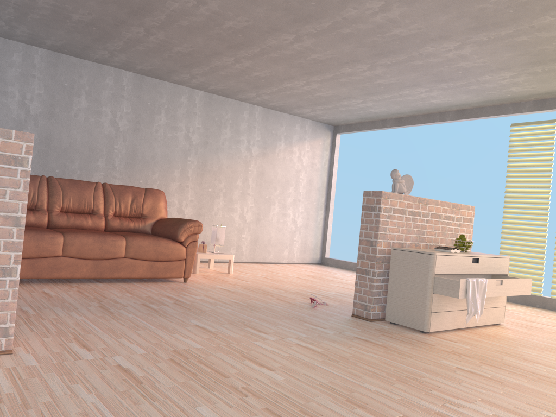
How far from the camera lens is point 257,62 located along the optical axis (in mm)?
5385

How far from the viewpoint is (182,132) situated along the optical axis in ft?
22.2

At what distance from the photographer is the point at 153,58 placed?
560 centimetres

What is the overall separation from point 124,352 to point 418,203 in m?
2.76

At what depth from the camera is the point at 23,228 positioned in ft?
7.54

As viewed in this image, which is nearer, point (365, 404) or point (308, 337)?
point (365, 404)

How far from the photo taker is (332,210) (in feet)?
27.9

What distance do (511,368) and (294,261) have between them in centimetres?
539

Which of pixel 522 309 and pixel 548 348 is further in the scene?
pixel 522 309

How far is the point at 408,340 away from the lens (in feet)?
10.9

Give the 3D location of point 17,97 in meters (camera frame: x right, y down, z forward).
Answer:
(-2.97, -1.27, 5.49)

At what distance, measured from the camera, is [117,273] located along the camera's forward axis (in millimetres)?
4520

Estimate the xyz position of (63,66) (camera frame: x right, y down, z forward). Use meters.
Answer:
(-2.57, -1.70, 5.78)

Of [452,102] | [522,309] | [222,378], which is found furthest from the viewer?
[452,102]

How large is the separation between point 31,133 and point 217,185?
4.86 metres

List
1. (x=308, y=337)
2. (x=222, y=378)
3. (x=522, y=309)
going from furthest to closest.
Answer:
1. (x=522, y=309)
2. (x=308, y=337)
3. (x=222, y=378)

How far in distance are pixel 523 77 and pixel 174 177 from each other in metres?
4.46

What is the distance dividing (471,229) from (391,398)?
9.75 feet

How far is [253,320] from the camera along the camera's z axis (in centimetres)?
351

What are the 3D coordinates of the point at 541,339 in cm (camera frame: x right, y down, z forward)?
(208, 104, 380)

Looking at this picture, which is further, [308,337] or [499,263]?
[499,263]

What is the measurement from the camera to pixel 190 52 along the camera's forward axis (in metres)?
5.28

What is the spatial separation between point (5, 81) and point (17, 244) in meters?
3.95
